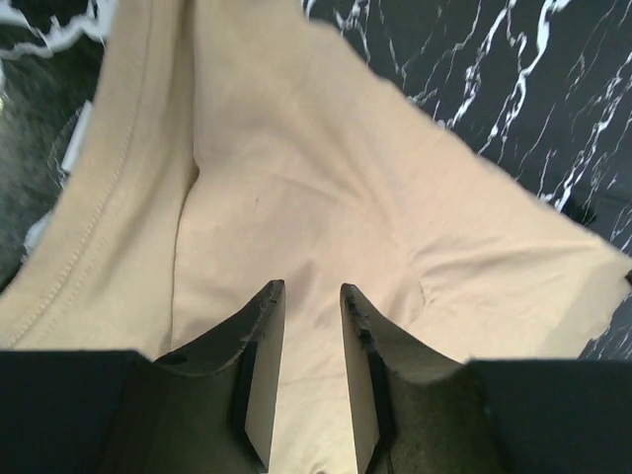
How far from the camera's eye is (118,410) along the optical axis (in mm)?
33

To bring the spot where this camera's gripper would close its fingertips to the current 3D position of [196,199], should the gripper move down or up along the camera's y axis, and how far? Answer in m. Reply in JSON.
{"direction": "up", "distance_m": 0.040}

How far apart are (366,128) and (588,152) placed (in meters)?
0.26

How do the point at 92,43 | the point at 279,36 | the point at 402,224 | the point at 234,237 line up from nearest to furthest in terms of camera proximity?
the point at 92,43 < the point at 279,36 < the point at 234,237 < the point at 402,224

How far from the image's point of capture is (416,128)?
0.24 meters

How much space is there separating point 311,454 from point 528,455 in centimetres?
34.0

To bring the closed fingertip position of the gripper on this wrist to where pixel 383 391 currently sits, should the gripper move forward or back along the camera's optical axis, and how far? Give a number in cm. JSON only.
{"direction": "back", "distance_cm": 9.3}

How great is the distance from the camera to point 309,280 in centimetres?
24.3

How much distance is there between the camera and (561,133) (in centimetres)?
32.2

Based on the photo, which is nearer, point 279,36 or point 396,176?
point 279,36

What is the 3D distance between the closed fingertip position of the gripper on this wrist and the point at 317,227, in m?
0.09

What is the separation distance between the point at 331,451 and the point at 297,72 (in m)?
0.31

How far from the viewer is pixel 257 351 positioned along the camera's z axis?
0.08 meters

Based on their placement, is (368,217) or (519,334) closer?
(368,217)

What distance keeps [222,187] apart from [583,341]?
56.9 centimetres

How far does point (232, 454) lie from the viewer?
69mm

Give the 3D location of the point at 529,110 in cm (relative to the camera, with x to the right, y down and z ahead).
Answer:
(16.2, -10.0, 29.1)

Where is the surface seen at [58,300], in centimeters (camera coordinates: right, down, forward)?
(-12.3, 2.9, 18.1)

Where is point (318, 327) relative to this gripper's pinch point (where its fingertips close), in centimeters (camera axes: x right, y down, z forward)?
(0.3, 4.0, 11.2)

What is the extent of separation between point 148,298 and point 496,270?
28.8 centimetres

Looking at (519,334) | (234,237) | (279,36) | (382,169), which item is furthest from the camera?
(519,334)

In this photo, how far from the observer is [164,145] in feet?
0.58

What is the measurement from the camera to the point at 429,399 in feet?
0.14

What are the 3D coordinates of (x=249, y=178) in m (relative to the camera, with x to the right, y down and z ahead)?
(-0.036, -0.033, 0.202)

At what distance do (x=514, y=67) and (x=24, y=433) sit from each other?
1.037ft

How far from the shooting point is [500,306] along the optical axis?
37.7 centimetres
